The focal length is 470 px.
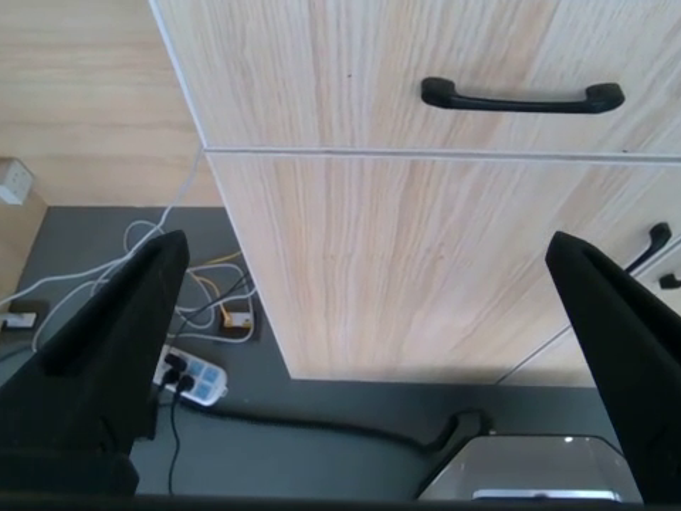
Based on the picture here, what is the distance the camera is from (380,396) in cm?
101.7

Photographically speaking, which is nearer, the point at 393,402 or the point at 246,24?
the point at 246,24

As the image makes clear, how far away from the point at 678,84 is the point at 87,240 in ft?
3.906

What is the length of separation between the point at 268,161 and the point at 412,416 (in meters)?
0.771

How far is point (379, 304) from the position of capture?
635 mm

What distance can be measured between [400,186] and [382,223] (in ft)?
0.197

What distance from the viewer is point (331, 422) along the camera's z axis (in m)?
0.993

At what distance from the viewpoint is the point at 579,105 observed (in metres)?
0.310

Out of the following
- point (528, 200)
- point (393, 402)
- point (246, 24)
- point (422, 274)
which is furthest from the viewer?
point (393, 402)

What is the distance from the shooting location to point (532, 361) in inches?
33.43

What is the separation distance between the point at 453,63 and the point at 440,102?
25mm

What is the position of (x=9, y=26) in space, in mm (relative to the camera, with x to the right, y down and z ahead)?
(-548, -380, 798)

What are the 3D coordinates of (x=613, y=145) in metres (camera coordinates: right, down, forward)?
(0.207, -0.083, 0.363)

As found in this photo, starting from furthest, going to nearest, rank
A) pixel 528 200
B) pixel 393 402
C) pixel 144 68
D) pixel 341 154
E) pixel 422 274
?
pixel 393 402 → pixel 144 68 → pixel 422 274 → pixel 528 200 → pixel 341 154

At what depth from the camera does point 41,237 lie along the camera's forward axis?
1165mm

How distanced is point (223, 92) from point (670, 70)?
0.941 feet

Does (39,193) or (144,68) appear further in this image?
(39,193)

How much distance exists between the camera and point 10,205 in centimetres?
109.5

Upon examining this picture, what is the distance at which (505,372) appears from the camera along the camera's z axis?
911 millimetres

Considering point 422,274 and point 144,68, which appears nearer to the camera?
point 422,274

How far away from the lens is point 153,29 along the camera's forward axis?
79.5cm

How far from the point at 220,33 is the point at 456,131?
0.175 metres

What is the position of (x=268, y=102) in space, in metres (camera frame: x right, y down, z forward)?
(-0.049, -0.105, 0.332)
